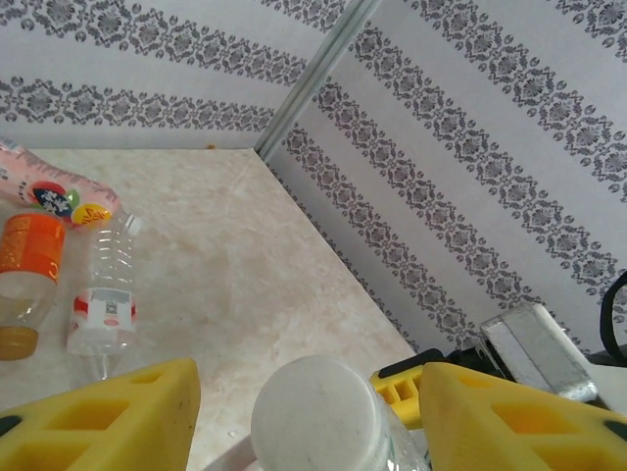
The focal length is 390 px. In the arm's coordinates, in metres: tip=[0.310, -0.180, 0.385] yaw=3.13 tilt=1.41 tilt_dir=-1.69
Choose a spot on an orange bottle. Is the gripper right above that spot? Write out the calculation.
Orange bottle: at (33, 235)
Spot straight below the gripper: below the picture
Offset right in the picture ~ -0.150 m
Offset up in the picture ~ 0.267 m
Picture right, in the arm's axes = (cos(yaw), sin(yaw)) = (cos(3.13), sin(3.13)) = (-1.000, 0.012)
Picture up, in the arm's axes = (-sin(yaw), cos(yaw)) = (-0.012, -1.000)
Move = offset right * picture right + offset up * picture up = -0.150 * (-1.000, 0.012) + 0.267 * (-0.012, -1.000) = (0.147, -0.269) m
Target = tip + move = (0.310, -0.180) + (0.147, -0.269) = (0.457, -0.449) m
Length of the move = sqrt(0.147**2 + (-0.269)**2) = 0.307 m
Lined up (within 0.02 m)? 0.307 >= 0.02, so no
